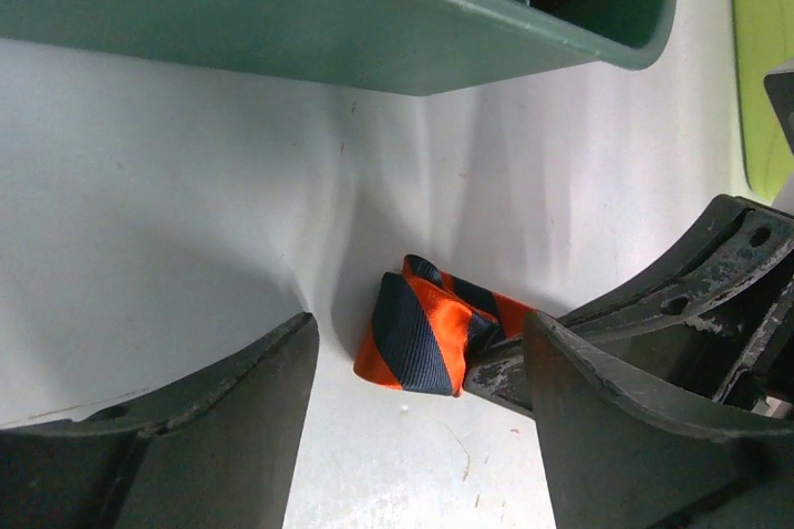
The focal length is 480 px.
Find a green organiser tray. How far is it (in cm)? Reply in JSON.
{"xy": [419, 47], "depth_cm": 10.7}
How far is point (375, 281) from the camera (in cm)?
17.2
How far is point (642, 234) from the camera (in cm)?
32.4
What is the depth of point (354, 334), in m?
0.167
